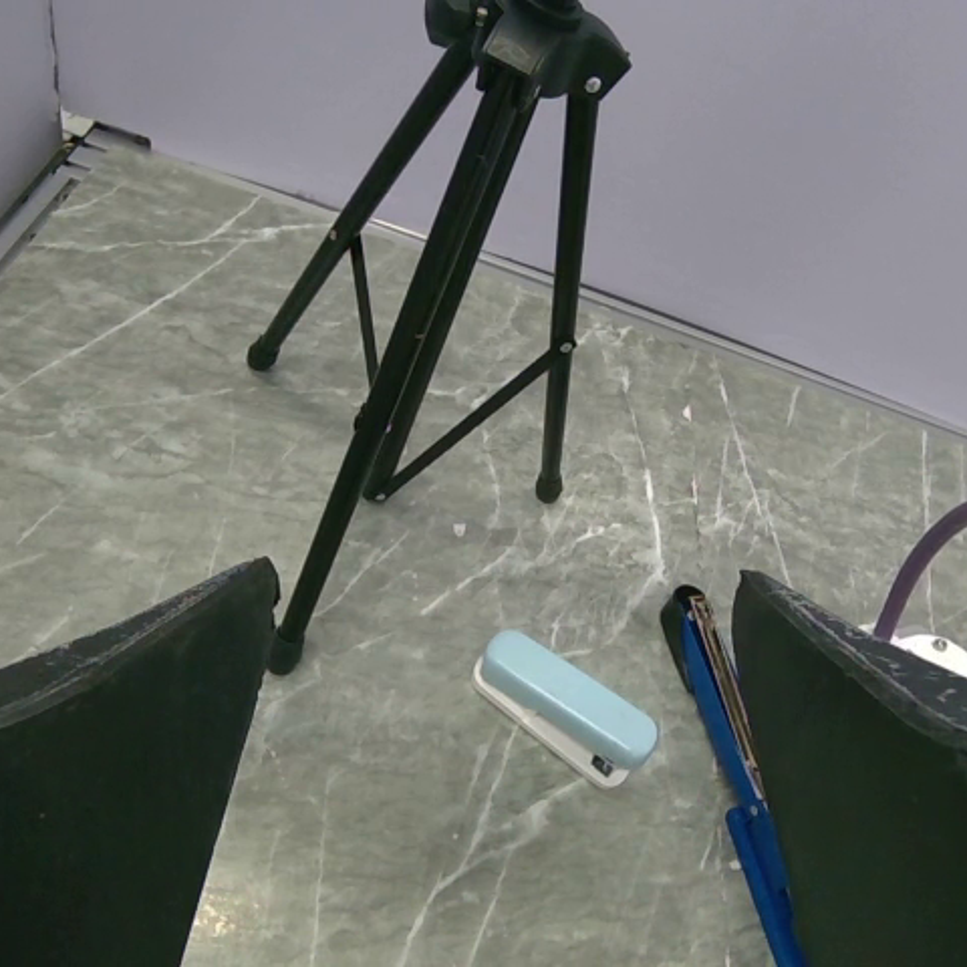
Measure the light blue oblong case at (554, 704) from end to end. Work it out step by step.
True size ≈ 10.2 cm
Edges: (482, 654), (641, 764)
Size in the image = √((641 − 482)² + (764 − 654)²) = 193 px
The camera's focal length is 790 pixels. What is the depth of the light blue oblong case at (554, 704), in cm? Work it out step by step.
Depth = focal length × true size ÷ size in the image = 790 × 10.2 ÷ 193 = 41.8 cm
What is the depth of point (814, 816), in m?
0.10
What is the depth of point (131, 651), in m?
0.10
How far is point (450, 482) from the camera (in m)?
0.54
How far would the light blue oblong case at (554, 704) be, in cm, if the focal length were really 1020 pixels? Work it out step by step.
Depth = focal length × true size ÷ size in the image = 1020 × 10.2 ÷ 193 = 53.9 cm
